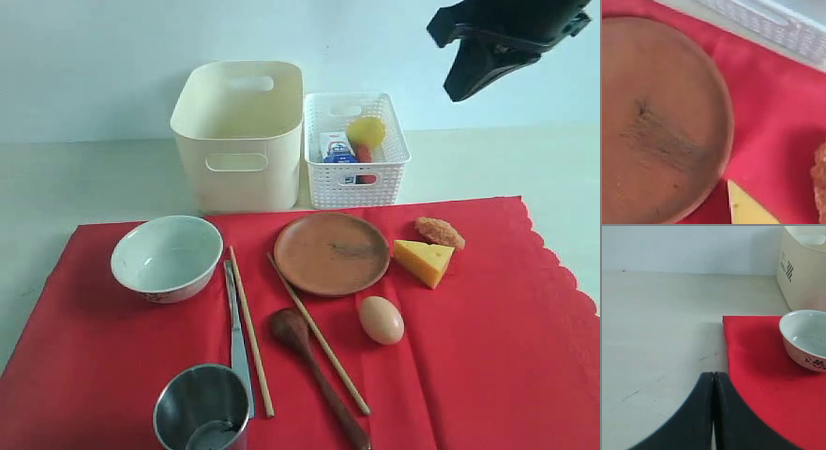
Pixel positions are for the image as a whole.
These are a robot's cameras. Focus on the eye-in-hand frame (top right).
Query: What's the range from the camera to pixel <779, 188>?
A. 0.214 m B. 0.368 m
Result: B
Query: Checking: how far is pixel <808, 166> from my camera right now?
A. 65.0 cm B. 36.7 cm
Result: B
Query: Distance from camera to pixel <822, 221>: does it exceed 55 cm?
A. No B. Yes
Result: A
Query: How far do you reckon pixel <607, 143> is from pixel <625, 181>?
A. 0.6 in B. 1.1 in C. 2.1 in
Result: B
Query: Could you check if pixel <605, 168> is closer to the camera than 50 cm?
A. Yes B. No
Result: A
